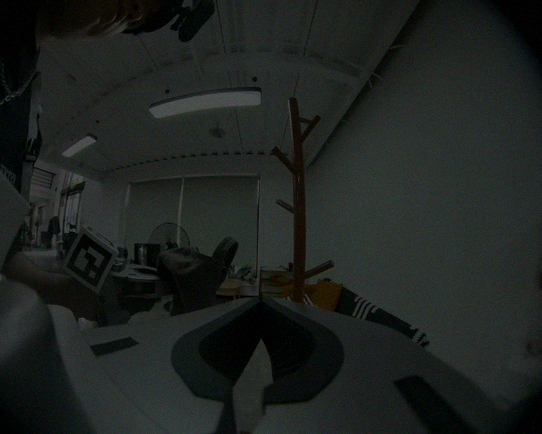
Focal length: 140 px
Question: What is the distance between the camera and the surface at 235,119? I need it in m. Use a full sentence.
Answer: In this image, the depth of the surface at 235,119 is roughly 1.78 m.

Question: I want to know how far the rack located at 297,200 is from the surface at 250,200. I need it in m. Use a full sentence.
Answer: The actual distance between the rack located at 297,200 and the surface at 250,200 is close to 2.52 m.

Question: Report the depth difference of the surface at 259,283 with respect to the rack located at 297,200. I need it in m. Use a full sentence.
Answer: Along the depth axis, the surface at 259,283 lies beyond the rack located at 297,200 by 1.92 m.

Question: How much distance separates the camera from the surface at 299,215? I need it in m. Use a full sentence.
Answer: The surface at 299,215 sits 0.37 m from the camera.

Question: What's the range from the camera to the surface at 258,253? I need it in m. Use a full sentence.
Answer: The distance from the camera to the surface at 258,253 is 2.56 m.

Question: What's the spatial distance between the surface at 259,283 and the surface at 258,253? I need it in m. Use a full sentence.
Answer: The straight-line distance between the surface at 259,283 and the surface at 258,253 is 0.55 m.

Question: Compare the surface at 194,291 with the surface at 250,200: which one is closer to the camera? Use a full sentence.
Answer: When the surface at 194,291 and the surface at 250,200 are compared by distance to the camera, the closer is the surface at 194,291.

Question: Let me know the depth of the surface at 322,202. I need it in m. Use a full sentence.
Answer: The camera's distance to the surface at 322,202 comes out to 2.27 m.

